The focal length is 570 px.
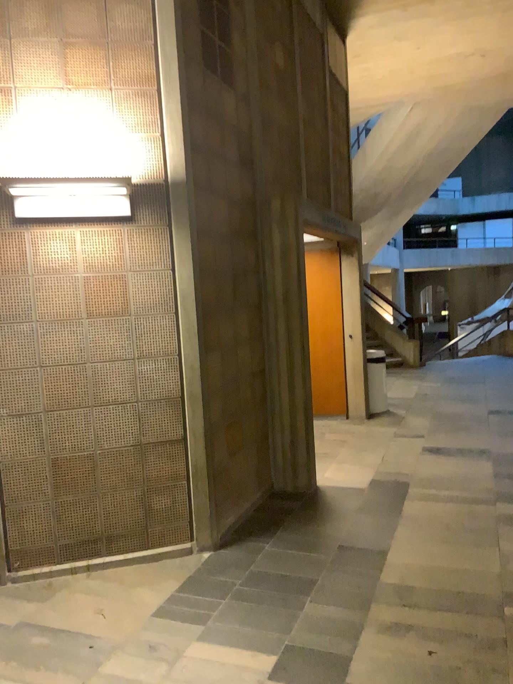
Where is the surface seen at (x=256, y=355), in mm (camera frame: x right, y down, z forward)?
(9, 161, 4395)

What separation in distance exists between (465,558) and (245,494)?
1547 millimetres

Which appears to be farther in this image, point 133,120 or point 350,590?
point 133,120

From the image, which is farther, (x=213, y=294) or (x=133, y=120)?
(x=213, y=294)

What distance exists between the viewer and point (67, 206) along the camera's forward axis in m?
3.04

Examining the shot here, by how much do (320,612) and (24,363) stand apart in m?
2.01

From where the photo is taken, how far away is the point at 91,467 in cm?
327

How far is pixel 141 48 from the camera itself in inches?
125

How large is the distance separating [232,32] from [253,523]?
3.44m

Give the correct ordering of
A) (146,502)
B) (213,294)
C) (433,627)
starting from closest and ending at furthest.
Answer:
(433,627)
(146,502)
(213,294)

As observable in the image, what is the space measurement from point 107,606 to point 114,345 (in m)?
1.37

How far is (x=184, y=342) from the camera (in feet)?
10.8

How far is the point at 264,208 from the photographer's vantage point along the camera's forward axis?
4438 mm

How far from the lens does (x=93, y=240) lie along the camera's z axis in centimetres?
320

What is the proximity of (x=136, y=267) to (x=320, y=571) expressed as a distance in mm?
1971

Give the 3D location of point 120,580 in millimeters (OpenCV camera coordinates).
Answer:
(-734, 1333, 3096)

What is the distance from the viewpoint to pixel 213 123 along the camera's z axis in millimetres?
3711

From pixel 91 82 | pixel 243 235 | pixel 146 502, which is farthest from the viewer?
pixel 243 235

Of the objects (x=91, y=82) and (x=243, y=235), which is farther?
(x=243, y=235)

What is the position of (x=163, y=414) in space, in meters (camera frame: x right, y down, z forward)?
(-0.54, 0.47, 3.36)

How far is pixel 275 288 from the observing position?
4.32 metres

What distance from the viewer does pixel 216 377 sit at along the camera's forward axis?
3668 millimetres

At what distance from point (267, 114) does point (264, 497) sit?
10.1 ft
